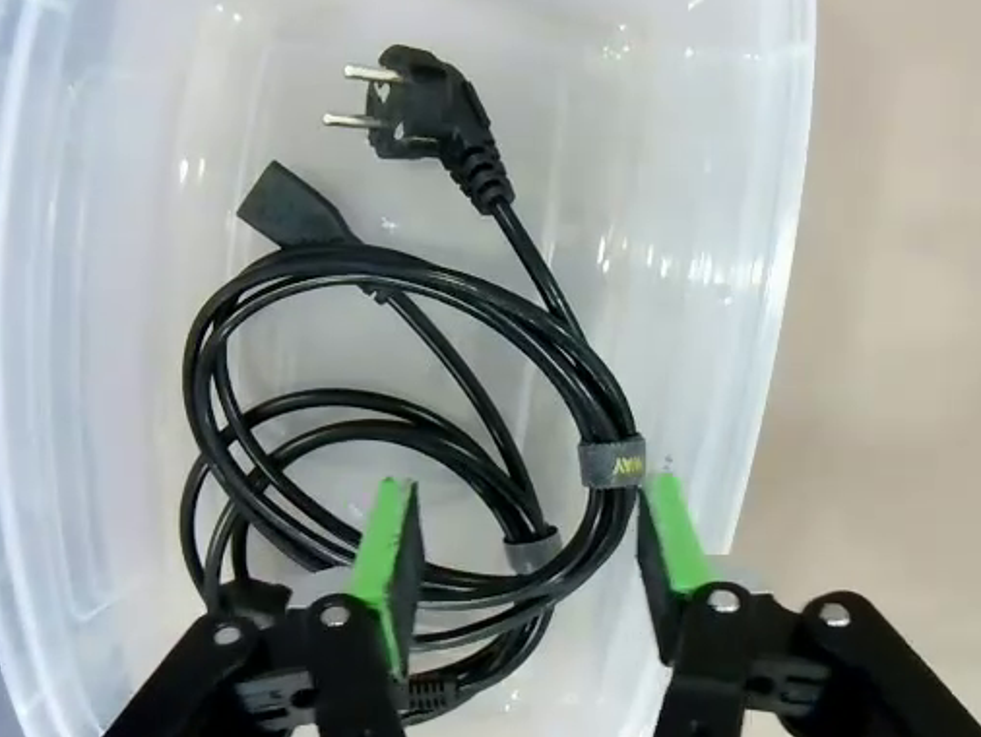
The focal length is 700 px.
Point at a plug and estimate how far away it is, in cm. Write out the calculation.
Position in the image: (423, 109)
Edge pixels: (416, 157), (461, 74)
Size in the image = √((461 - 416)² + (157 - 74)²) = 94 px
Actual size ≈ 2.9 cm
Depth = focal length × actual size / size in the image = 700 × 2.9 / 94 = 21.6 cm
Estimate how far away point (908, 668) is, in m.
0.08
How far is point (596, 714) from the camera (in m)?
0.30
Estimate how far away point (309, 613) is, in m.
0.10
